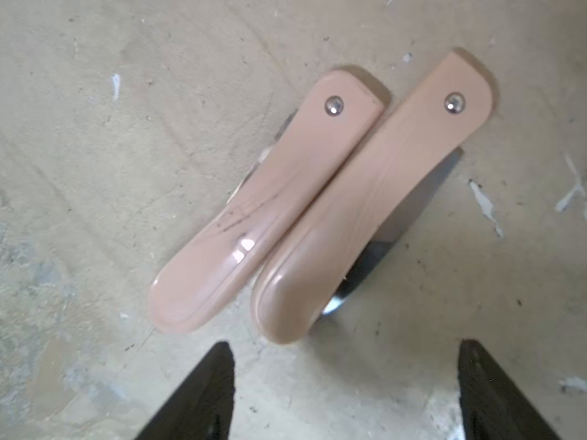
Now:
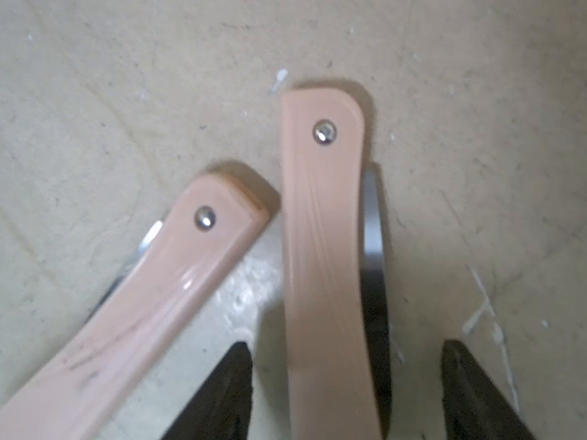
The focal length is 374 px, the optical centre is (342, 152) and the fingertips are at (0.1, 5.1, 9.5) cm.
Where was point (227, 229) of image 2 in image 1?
[353, 114]
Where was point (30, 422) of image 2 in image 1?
[190, 274]
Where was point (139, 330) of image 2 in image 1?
[280, 198]
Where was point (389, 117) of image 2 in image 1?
[490, 24]
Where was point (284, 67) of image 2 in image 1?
out of view
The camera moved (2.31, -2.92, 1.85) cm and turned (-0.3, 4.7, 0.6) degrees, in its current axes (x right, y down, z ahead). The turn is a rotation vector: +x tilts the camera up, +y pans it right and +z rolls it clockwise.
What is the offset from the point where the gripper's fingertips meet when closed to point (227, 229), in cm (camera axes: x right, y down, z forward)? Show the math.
In image 1: (353, 114)
Lens distortion: small
Without the rotation = (353, 114) rotated by (0.3, -4.7, -0.6) degrees = (322, 112)
Parallax in y = 112 - 229 = -117 px
Pixels from centre = 112 - 152 = -40 px
Depth = (focal length * move down - pixels from centre * move ahead) / parallax = (374 * (-2.92) - (-40) * 1.85) / (-117) = (-1092.08 - (-74)) / (-117) = -1018.08 / (-117) = 8.7 cm
Right of the camera = (x - centre x) * depth / focal length = (227 - 342) * 8.7 / 374 = -2.7 cm
Down from the camera = (y - centre y) * depth / focal length = (229 - 152) * 8.7 / 374 = 1.8 cm
Offset = (right, down, depth) - fingertips = (-2.7, 1.8, 8.7) - (0.1, 5.1, 9.5) = (-2.8, -3.3, -0.8) cm
Would the fingertips close on that exact spot? no
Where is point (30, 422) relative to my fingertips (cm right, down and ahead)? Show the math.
In image 1: (190, 274)
Lens distortion: small
Without the rotation = (190, 274) rotated by (0.3, -4.7, -0.6) degrees = (155, 278)
Parallax in y = 278 - 422 = -144 px
Pixels from centre = 278 - 152 = 126 px
Depth = (focal length * move down - pixels from centre * move ahead) / parallax = (374 * (-2.92) - 126 * 1.85) / (-144) = (-1092.08 - 233.1) / (-144) = -1325.18 / (-144) = 9.2 cm
Right of the camera: about -7.7 cm
Down from the camera: about 6.2 cm
Offset = (right, down, depth) - fingertips = (-7.7, 6.2, 9.2) - (0.1, 5.1, 9.5) = (-7.8, 1.1, -0.3) cm
Would the fingertips close on that exact spot? no
